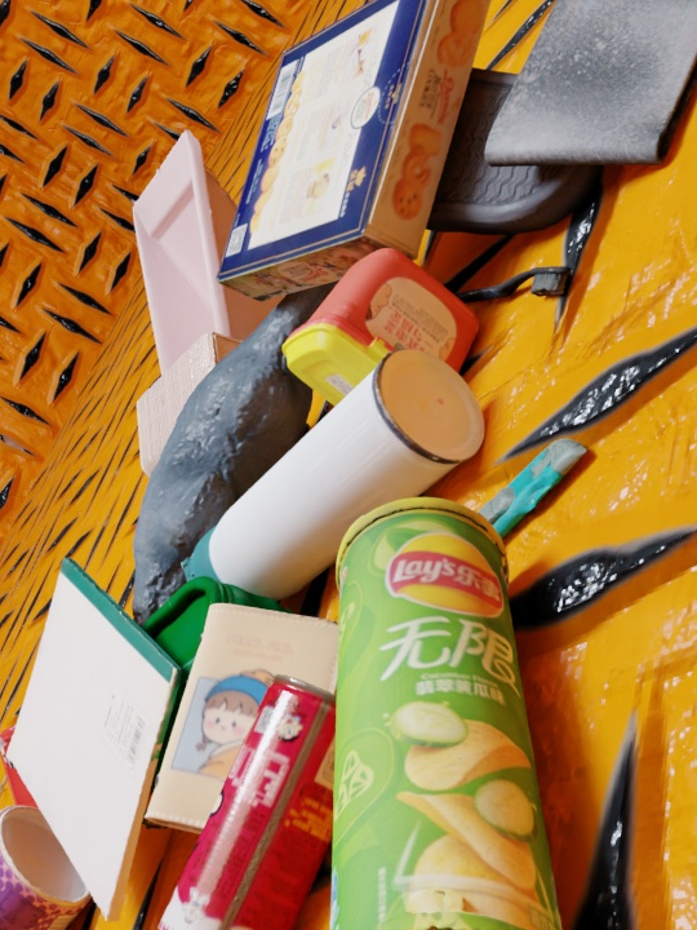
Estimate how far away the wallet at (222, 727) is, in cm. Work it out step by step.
Opposite edges: (266, 608), (196, 832)
Real size parallel to the image plane ≈ 11.6 cm
Size in the image = √((266 - 196)² + (832 - 608)²) = 235 px
Focal length ≈ 1180 px
Depth = focal length × real size / size in the image = 1180 × 11.6 / 235 = 58.2 cm
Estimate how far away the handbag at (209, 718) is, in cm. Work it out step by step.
Opposite edges: (260, 596), (147, 820)
Real size parallel to the image plane ≈ 14.4 cm
Size in the image = √((260 - 147)² + (820 - 596)²) = 251 px
Depth = focal length × real size / size in the image = 1180 × 14.4 / 251 = 67.7 cm
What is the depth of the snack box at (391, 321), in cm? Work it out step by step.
Opposite edges: (437, 281), (329, 403)
Real size parallel to the image plane ≈ 9.4 cm
Size in the image = √((437 - 329)² + (403 - 281)²) = 163 px
Depth = focal length × real size / size in the image = 1180 × 9.4 / 163 = 68.0 cm
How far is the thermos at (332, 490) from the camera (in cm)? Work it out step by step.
Opposite edges: (239, 587), (460, 375)
Real size parallel to the image plane ≈ 17.4 cm
Size in the image = √((460 - 239)² + (587 - 375)²) = 306 px
Depth = focal length × real size / size in the image = 1180 × 17.4 / 306 = 67.1 cm
